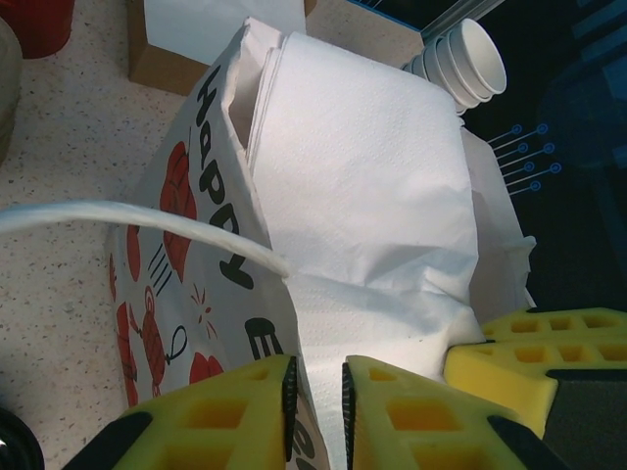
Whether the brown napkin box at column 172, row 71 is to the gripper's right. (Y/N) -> N
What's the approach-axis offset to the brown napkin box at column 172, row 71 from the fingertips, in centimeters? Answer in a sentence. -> Ignoring sideways offset, the brown napkin box at column 172, row 71 is ahead of the fingertips along the approach axis by 31.2 centimeters.
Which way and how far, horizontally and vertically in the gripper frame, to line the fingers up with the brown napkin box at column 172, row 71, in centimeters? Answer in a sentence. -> In the gripper's own frame, pointing the fingers straight at the brown napkin box at column 172, row 71 calls for a shift of 13.8 centimeters to the left and 4.8 centimeters up.
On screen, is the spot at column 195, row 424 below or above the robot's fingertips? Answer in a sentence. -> The spot at column 195, row 424 appears below the robot's fingertips in the photo.
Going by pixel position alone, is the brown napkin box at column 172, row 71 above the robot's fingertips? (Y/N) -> Y.
